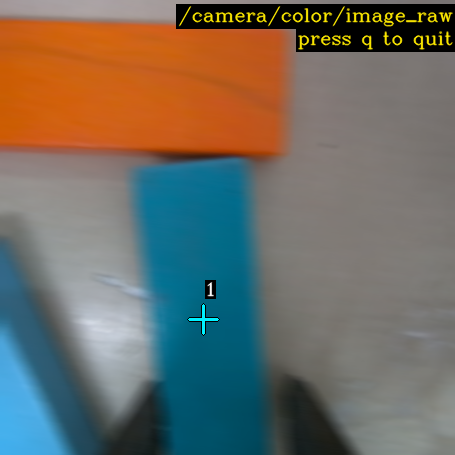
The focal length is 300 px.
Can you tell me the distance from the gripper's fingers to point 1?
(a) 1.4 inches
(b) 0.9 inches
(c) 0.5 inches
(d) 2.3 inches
a
